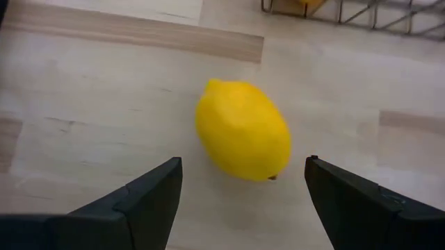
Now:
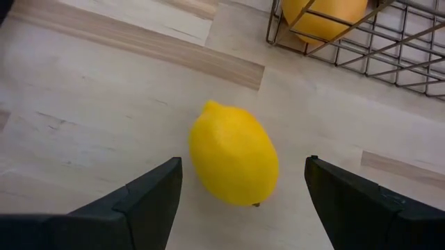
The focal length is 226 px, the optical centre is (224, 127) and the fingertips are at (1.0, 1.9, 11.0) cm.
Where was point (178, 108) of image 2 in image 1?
[182, 94]
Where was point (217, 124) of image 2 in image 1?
[220, 101]
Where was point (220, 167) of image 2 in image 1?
[228, 143]
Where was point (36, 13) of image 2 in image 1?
[28, 19]
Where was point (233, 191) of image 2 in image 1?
[244, 165]
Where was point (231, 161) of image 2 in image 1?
[239, 135]
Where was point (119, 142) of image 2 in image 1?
[129, 136]
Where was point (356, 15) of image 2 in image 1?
out of view
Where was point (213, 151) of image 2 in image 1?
[219, 129]
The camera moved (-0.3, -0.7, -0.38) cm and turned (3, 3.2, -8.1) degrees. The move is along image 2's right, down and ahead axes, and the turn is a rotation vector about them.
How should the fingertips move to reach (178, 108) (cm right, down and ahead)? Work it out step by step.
Same point in image 1: (182, 94)
Lens distortion: small
Corrected for the turn = (182, 94) rotated by (-3, -3.2, 8.1) degrees = (173, 99)
Disparity in y = 99 - 108 = -9 px, too small to triangulate
Depth by eye ≈ 17.2 cm
Right of the camera = (x - centre x) * depth / focal length = (178 - 224) * 17.2 / 226 = -3.5 cm
Down from the camera = (y - centre y) * depth / focal length = (108 - 127) * 17.2 / 226 = -1.4 cm
From the fingertips = (right, down, depth) - fingertips = (-3.5, -1.4, 17.2) - (1.0, 1.9, 11.0) = (-4.5, -3.3, 6.2) cm
Between the fingers? no
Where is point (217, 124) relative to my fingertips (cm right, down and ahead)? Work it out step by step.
Same point in image 1: (220, 101)
Lens distortion: small
Corrected for the turn = (220, 101) rotated by (-3, -3.2, 8.1) degrees = (210, 112)
Disparity in y = 112 - 124 = -12 px
Pixels from centre = 112 - 127 = -15 px
Depth = (focal length * move down - pixels from centre * move ahead) / disparity = (226 * (-0.7) - (-15) * (-0.38)) / (-12) = (-158.2 - 5.7) / (-12) = -163.9 / (-12) = 13.7 cm
Right of the camera = (x - centre x) * depth / focal length = (217 - 224) * 13.7 / 226 = -0.4 cm
Down from the camera = (y - centre y) * depth / focal length = (124 - 127) * 13.7 / 226 = -0.2 cm
From the fingertips = (right, down, depth) - fingertips = (-0.4, -0.2, 13.7) - (1.0, 1.9, 11.0) = (-1.4, -2.1, 2.7) cm
Between the fingers? no
